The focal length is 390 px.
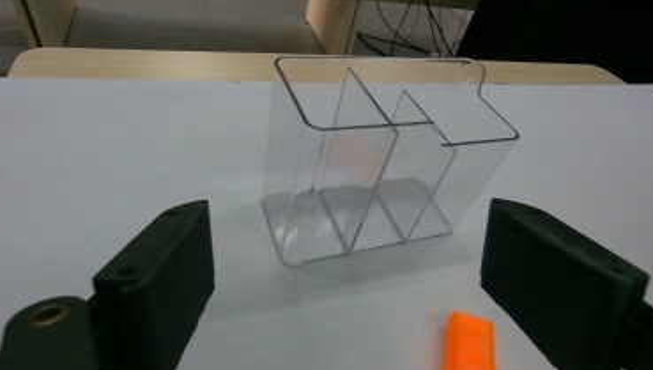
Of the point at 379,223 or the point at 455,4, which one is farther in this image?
the point at 455,4

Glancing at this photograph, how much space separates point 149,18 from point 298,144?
2.10 meters

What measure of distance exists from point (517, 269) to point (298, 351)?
13.7cm

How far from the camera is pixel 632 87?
0.55 meters

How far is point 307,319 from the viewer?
0.681 feet

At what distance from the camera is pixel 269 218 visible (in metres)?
0.24

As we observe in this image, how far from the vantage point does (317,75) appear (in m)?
0.21

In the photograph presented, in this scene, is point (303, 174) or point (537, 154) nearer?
point (303, 174)

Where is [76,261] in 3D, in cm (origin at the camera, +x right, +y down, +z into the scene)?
(-13.7, 4.2, 20.5)

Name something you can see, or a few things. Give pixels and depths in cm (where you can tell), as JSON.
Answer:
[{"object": "highlighter", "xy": [473, 354], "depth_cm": 19.4}, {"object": "clear organizer", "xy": [377, 169]}]

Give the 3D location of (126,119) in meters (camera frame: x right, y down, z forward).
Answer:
(-0.156, -0.051, 0.296)

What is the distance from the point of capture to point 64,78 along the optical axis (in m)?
0.35

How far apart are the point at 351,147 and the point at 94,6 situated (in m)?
2.25

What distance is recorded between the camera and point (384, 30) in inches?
86.69

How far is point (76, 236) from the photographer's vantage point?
216 mm

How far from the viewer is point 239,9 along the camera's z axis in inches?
85.83

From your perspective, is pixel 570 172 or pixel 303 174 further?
pixel 570 172

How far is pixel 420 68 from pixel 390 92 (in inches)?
0.88
